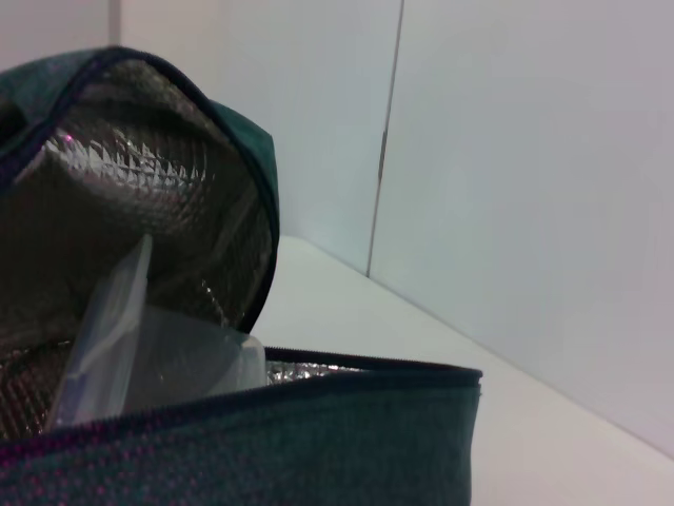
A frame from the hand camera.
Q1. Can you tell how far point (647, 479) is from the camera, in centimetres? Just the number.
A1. 40.3

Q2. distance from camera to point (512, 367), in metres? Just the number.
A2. 0.521

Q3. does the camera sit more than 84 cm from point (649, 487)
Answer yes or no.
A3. No.

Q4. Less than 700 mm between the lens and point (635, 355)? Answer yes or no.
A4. Yes.

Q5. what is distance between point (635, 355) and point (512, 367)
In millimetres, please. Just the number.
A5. 109

